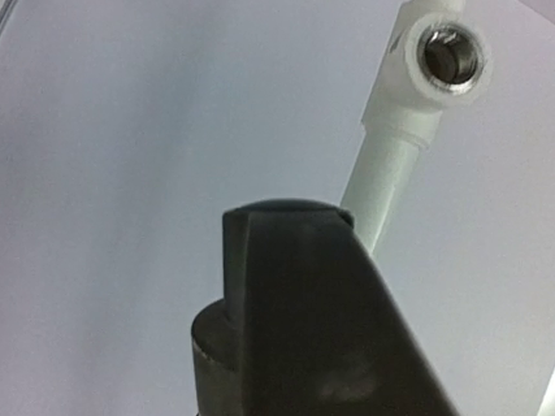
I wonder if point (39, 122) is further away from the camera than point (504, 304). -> no
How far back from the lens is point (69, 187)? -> around 491 mm
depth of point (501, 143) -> around 580 mm
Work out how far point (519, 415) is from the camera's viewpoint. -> around 594 mm
